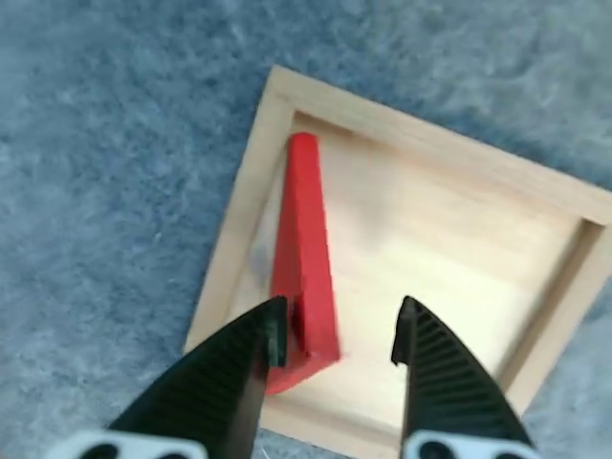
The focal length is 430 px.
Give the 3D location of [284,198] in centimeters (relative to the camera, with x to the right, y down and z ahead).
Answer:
(-1.0, -1.0, 13.5)

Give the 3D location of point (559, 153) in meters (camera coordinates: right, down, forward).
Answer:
(0.075, -0.024, 0.135)

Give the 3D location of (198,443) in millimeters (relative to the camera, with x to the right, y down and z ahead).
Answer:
(-20, 36, 74)

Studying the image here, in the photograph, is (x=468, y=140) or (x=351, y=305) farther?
(x=351, y=305)

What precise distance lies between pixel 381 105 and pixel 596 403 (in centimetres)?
13.7

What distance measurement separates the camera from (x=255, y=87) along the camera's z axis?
132 mm

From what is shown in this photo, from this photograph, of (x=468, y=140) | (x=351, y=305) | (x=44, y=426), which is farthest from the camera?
(x=44, y=426)

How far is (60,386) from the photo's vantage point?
0.549 feet

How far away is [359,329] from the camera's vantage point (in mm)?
153

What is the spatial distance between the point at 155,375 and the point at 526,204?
145 mm

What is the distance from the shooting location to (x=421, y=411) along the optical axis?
0.270 ft

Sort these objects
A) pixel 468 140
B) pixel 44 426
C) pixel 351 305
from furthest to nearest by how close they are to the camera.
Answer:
1. pixel 44 426
2. pixel 351 305
3. pixel 468 140

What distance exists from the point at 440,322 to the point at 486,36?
0.083 m

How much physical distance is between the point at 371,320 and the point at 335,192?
0.048 metres

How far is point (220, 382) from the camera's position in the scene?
0.088m

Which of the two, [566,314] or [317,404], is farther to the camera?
[317,404]

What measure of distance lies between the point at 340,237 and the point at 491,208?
0.049 m

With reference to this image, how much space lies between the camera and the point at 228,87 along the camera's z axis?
0.436ft

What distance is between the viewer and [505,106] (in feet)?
0.430

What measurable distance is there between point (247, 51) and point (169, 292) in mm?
86

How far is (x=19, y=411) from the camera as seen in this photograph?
171 mm

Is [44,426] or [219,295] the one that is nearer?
[219,295]

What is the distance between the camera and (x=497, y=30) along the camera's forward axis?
0.125 meters
